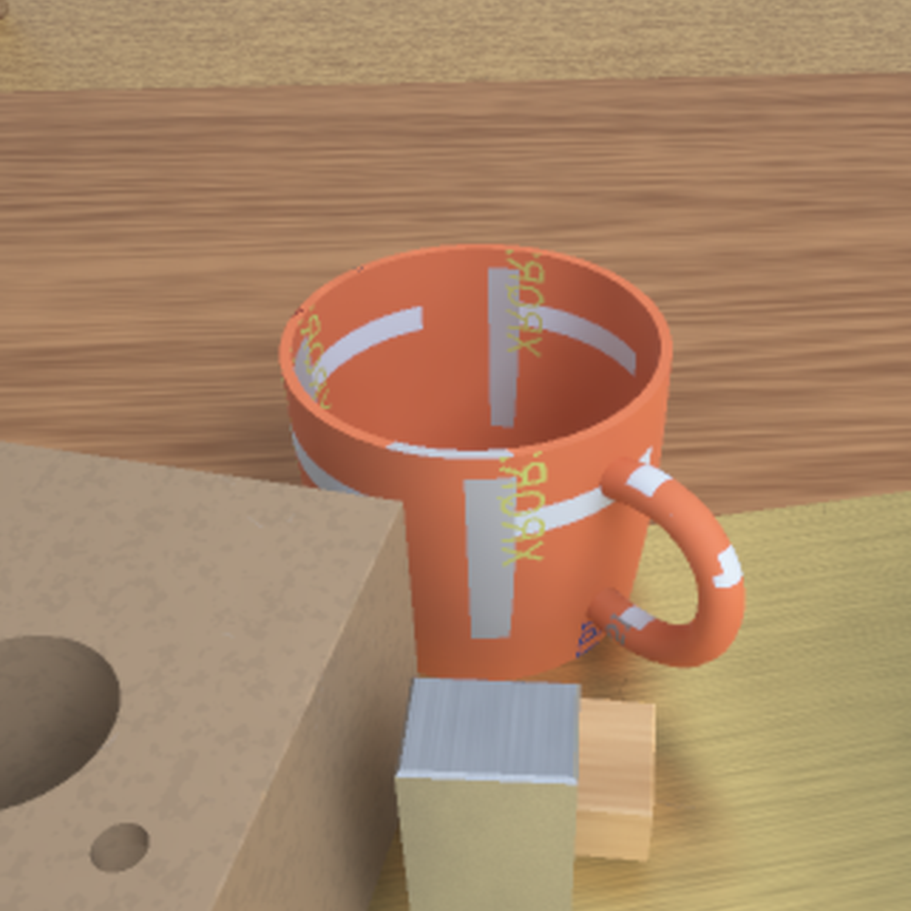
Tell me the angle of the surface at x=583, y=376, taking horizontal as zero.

88°

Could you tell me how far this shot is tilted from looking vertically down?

52°

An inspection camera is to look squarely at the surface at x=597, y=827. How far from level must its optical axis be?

0°

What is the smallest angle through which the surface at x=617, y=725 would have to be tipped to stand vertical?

90°

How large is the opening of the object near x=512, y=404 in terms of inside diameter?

3.4 in

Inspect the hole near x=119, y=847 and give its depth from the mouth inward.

0.2 in

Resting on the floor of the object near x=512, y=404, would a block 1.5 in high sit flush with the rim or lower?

yep

